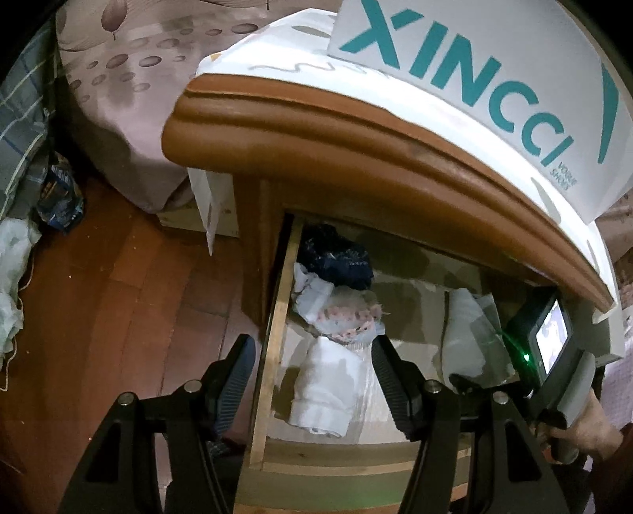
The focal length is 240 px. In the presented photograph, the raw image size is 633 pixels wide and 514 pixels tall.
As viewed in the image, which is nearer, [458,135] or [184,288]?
[458,135]

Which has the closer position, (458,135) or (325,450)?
(458,135)

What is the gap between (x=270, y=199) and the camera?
0.456ft

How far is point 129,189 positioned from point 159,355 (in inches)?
15.85

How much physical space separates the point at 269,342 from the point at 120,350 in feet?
1.579

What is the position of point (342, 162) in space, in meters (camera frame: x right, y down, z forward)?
(0.010, -0.035, 0.072)

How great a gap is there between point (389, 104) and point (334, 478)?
0.245 m

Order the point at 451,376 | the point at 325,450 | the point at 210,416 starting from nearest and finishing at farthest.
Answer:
the point at 210,416, the point at 325,450, the point at 451,376

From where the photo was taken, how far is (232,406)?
7.9 centimetres

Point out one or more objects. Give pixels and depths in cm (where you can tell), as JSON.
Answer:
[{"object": "rolled white garment", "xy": [328, 388], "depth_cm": 19.7}, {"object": "dark blue garment", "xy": [336, 257], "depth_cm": 23.7}, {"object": "wooden floor", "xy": [119, 316], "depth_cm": 43.4}, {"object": "pinkish cover", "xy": [123, 99]}, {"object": "wooden drawer", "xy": [273, 348], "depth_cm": 18.1}, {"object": "white XINCCI shoe box", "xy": [475, 79]}]

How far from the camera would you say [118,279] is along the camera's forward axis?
46.3cm

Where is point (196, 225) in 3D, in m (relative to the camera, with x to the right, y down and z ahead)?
(-0.279, -0.112, 0.530)

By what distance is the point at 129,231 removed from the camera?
51.4cm

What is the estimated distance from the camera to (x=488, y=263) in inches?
6.11

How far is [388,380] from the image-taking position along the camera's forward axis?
91mm

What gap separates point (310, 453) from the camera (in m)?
0.181

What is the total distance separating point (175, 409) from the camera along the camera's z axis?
6.0 cm

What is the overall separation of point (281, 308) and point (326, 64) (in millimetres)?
170
